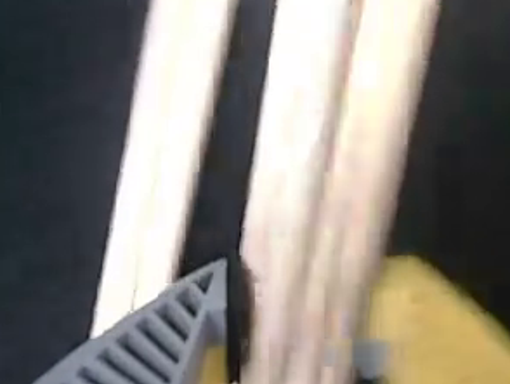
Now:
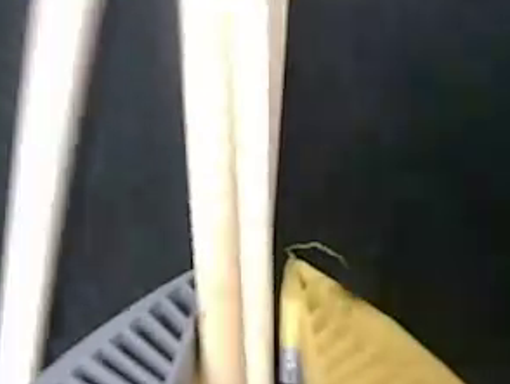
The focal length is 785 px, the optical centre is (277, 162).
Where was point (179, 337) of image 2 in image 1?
moved
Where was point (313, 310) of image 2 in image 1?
moved
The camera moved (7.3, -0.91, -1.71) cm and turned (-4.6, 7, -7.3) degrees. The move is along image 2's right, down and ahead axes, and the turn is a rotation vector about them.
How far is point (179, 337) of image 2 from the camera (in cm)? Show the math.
In image 1: it moved, so can't triangulate
Estimated depth ≈ 11.4 cm
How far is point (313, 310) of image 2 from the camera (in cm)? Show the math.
In image 1: it moved, so can't triangulate
Estimated depth ≈ 11.7 cm
